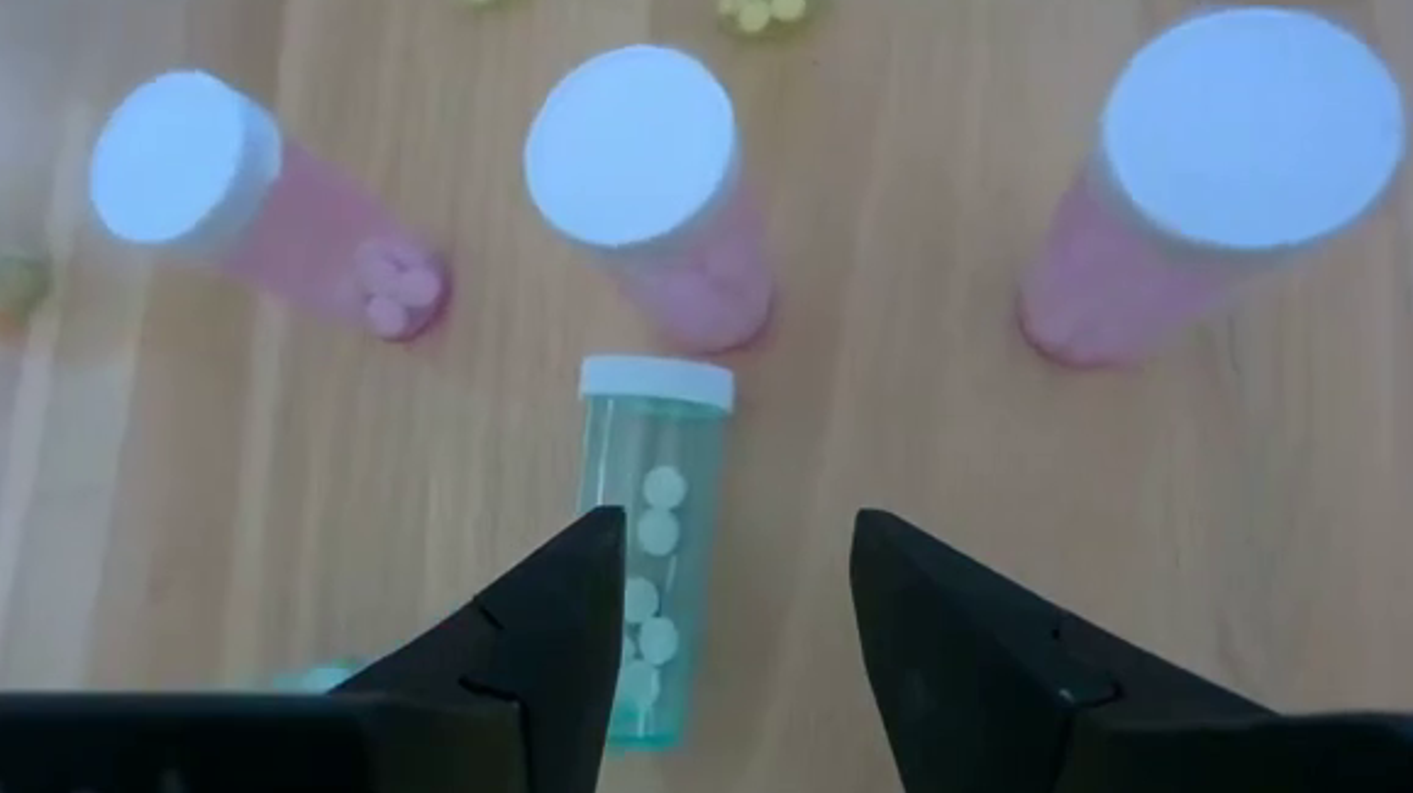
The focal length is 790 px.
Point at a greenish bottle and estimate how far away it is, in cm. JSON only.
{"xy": [657, 574], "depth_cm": 13.0}
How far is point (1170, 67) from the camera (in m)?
0.081
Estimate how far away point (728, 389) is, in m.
0.129
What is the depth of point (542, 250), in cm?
16.3
